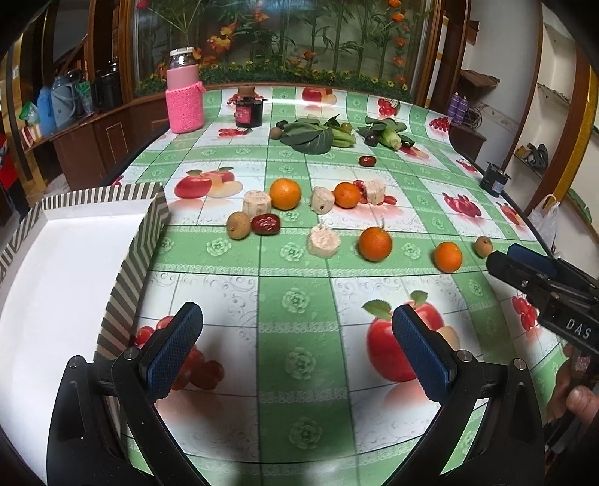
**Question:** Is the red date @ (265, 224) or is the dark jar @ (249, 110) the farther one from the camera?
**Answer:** The dark jar.

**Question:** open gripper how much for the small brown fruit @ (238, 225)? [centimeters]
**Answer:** 2.3 centimeters.

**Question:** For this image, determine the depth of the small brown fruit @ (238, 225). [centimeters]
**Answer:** 20.0 centimeters.

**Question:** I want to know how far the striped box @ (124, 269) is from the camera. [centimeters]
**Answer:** 12.4 centimeters.

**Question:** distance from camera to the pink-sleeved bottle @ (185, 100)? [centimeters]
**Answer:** 35.0 centimeters.

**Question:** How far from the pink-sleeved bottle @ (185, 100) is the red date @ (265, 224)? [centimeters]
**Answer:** 35.5 centimeters.

